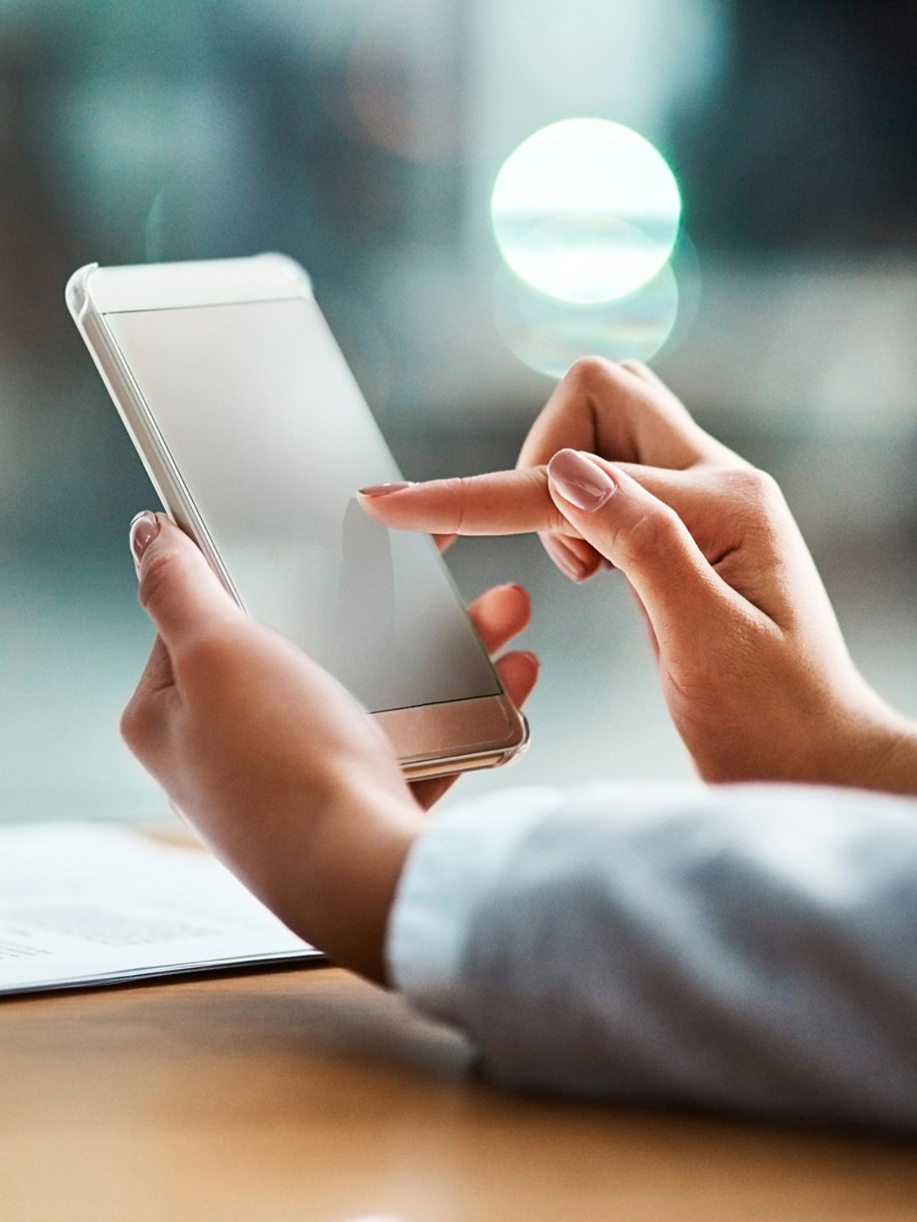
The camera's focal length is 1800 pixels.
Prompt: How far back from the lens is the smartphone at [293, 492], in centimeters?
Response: The smartphone at [293, 492] sits 43.3 centimeters from the camera.

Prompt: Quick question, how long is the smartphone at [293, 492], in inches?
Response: A ruler laid along the smartphone at [293, 492] would read about 5.7 inches.

